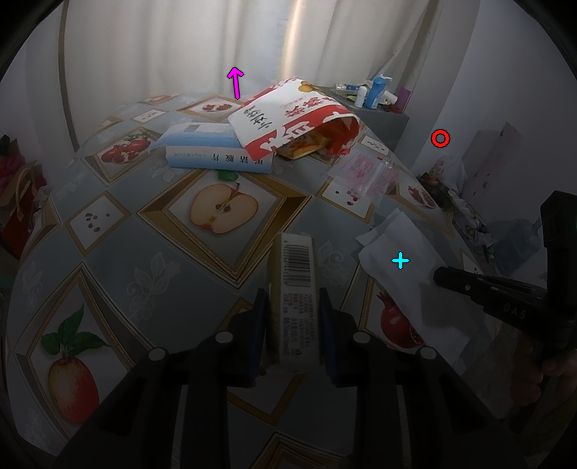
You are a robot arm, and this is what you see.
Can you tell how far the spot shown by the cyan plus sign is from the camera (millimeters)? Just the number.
212
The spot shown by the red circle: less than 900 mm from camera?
no
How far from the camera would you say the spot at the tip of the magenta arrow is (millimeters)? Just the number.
809
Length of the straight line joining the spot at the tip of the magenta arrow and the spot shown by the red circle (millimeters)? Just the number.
1302
